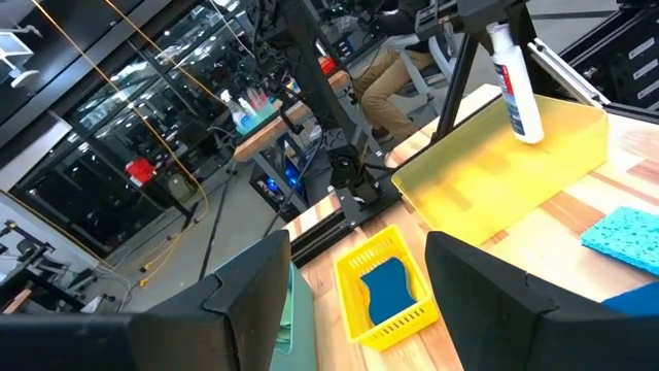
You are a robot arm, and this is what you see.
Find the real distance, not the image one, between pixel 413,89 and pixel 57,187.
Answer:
about 484 centimeters
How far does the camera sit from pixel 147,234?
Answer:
about 511 centimeters
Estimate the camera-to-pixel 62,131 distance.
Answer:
about 432 centimeters
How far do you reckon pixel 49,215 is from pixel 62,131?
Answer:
about 119 centimeters
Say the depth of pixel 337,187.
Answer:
about 63 centimeters
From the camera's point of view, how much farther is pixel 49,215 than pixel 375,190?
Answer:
about 388 centimeters
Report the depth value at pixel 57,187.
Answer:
about 445 centimeters
